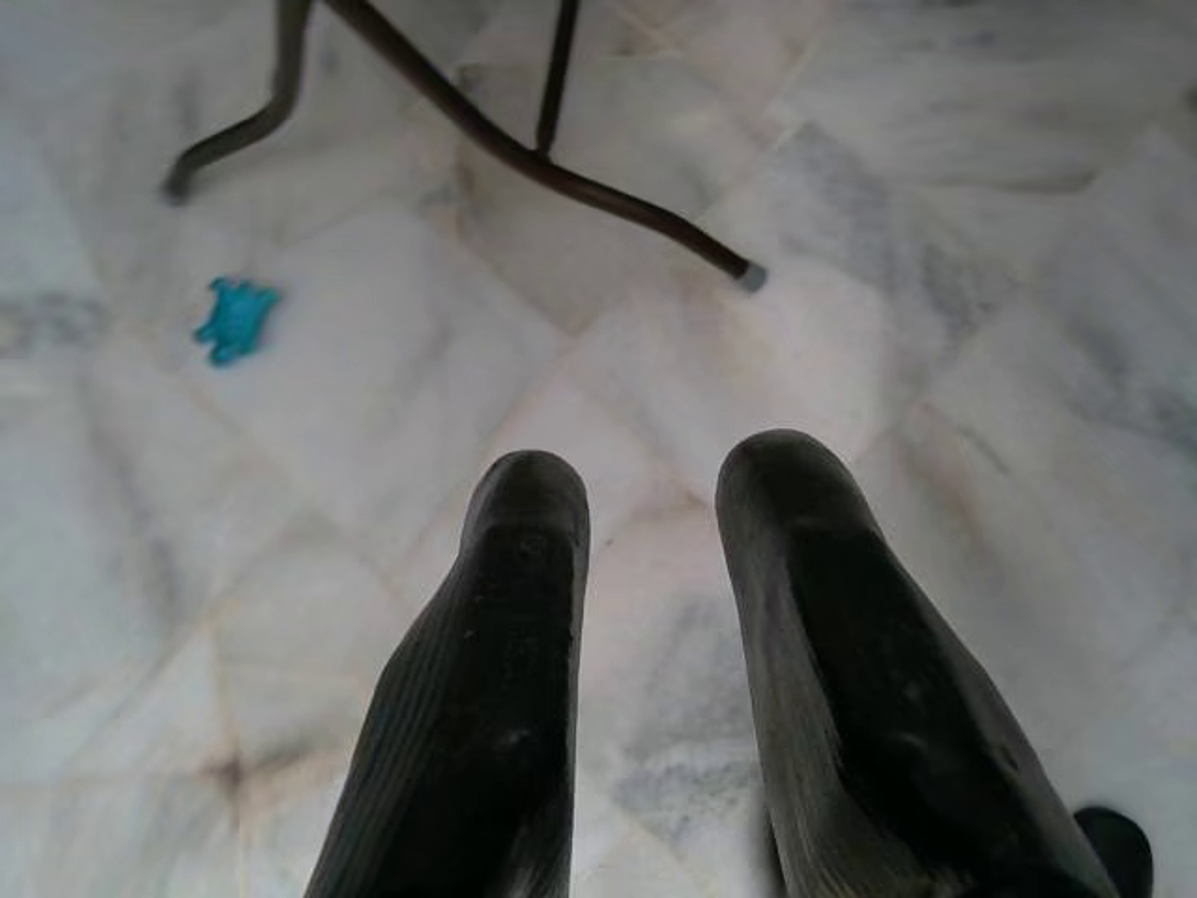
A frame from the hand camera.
the small blue scrap depth (from camera) ... 77 centimetres
the small blue scrap physical width ... 6 centimetres
the small blue scrap max extent ... 10 centimetres
direct distance the small blue scrap–the black desk leg ... 37 centimetres
